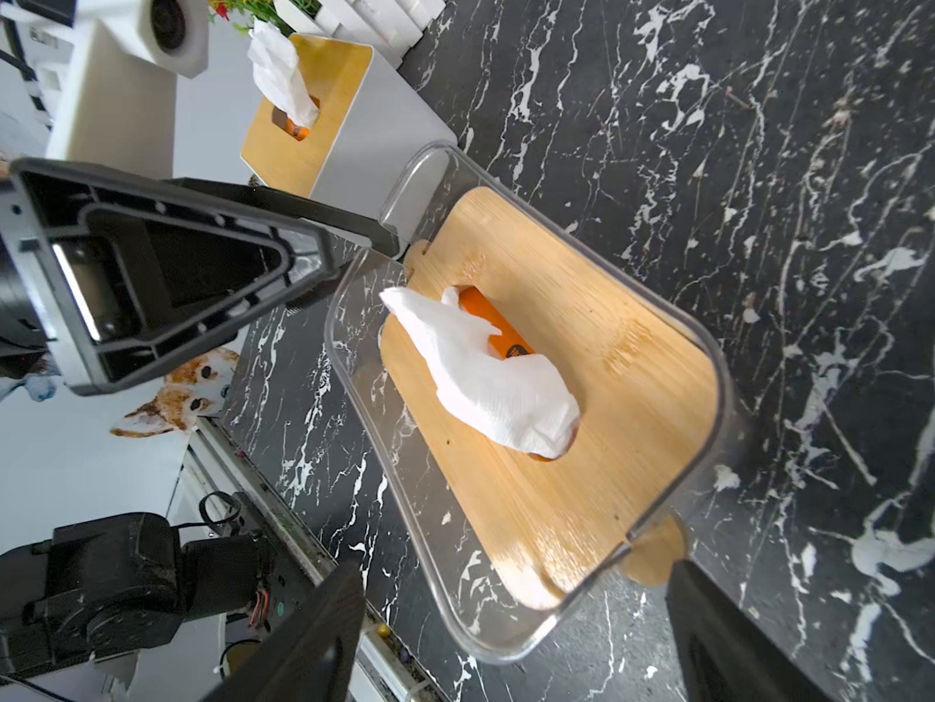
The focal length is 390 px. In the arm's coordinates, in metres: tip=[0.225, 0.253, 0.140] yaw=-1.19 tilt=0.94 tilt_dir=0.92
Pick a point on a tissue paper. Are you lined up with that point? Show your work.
Tissue paper: pixel (511, 398)
Spot straight below the gripper: (602, 554)
Gap right in the picture ≈ -0.023 m
Gap up in the picture ≈ 0.049 m
Picture right, in the arm's axes = (cos(yaw), sin(yaw)) = (cos(-1.19), sin(-1.19)) = (0.372, -0.928)
Picture up, in the arm's axes = (-sin(yaw), cos(yaw)) = (0.928, 0.372)
Move = gap right · picture right + gap up · picture up = -0.023 · (0.372, -0.928) + 0.049 · (0.928, 0.372) = (0.037, 0.040) m
Target = tip + move = (0.225, 0.253) + (0.037, 0.040) = (0.262, 0.293) m
Length of the move = √(0.037² + 0.040²) = 0.054 m
Lined up (within 0.02 m)? 0.054 ≥ 0.02, so no
